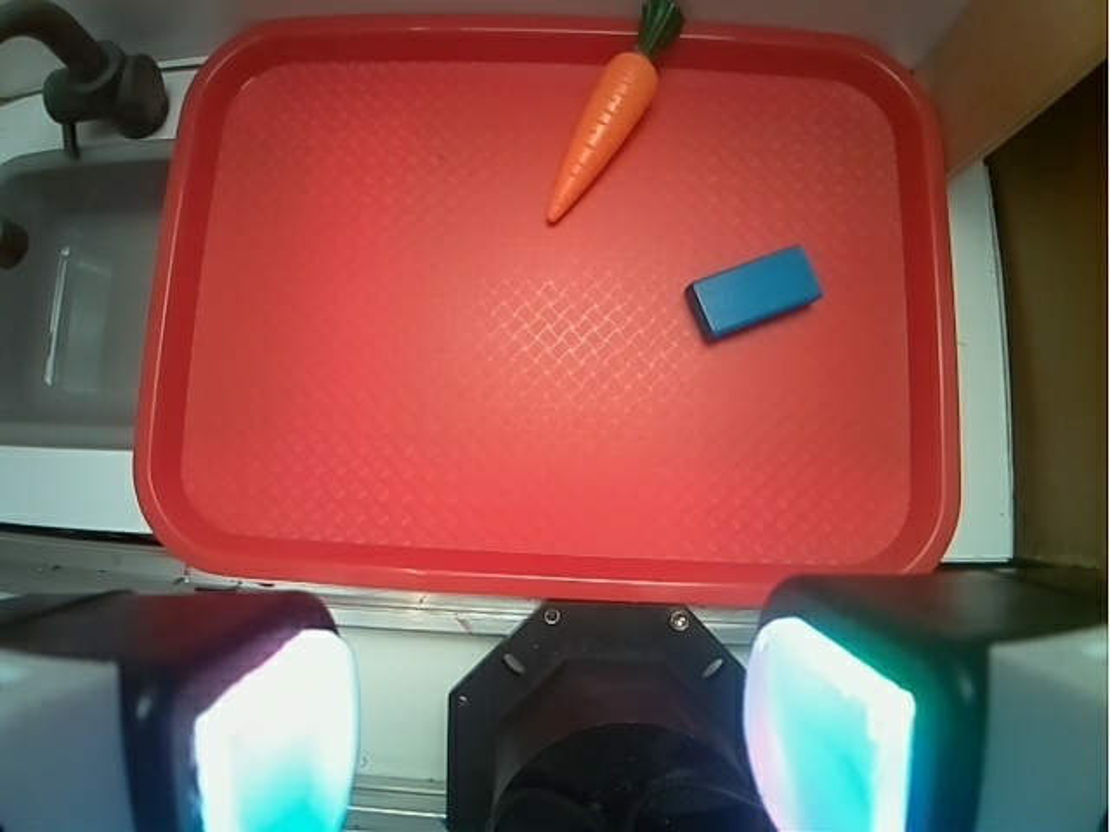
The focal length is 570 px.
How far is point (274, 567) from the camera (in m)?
0.297
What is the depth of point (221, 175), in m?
0.330
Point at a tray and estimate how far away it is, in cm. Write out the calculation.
Location: (434, 347)
Edge pixels: (153, 292), (952, 320)
Size in pixels = √((952 − 153)² + (320 − 292)²) = 799 px
Physical size ≈ 44.1 cm
Depth = focal length × physical size ÷ size in pixels = 570 × 44.1 ÷ 799 = 31.5 cm
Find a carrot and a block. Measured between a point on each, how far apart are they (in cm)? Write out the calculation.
Carrot: at (602, 136), depth ≈ 30.9 cm
Block: at (753, 290), depth ≈ 30.1 cm
Gap across the image ≈ 11.7 cm
Depth gap = 30.9 − 30.1 = 0.8 cm
Total distance = √(gap across the image² + depth gap²) = √(11.7² + 0.8²) = 11.7 cm
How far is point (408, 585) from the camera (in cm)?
29.3
